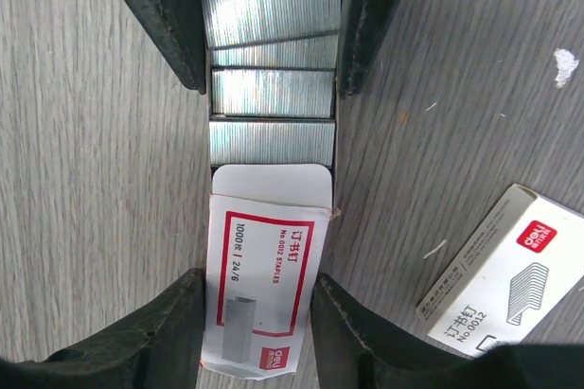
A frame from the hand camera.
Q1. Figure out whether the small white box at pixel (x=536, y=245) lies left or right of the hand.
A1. Looks like right.

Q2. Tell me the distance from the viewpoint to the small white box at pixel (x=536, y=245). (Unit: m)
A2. Somewhere near 0.121 meters.

